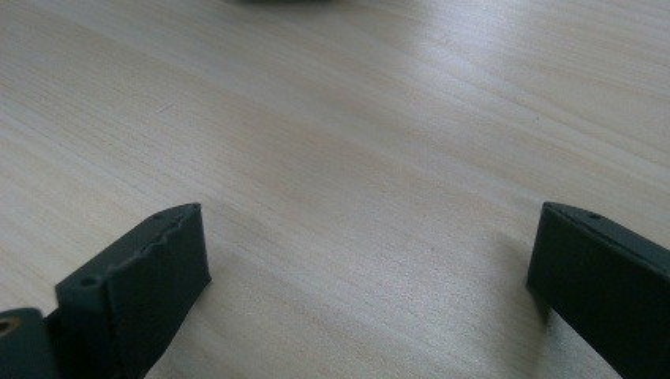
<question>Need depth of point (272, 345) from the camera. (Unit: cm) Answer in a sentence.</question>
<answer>The camera is separated from point (272, 345) by 9.3 centimetres.</answer>
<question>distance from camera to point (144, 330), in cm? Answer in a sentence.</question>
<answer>Point (144, 330) sits 6.3 centimetres from the camera.</answer>
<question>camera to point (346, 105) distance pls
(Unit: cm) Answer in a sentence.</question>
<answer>Point (346, 105) appears at a camera distance of 12.9 centimetres.</answer>
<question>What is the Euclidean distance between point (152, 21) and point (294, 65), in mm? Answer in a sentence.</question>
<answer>Measured point to point, point (152, 21) and point (294, 65) are 69 millimetres apart.</answer>
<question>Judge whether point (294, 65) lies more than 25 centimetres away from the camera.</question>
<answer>no</answer>
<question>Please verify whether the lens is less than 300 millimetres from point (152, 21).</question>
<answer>yes</answer>
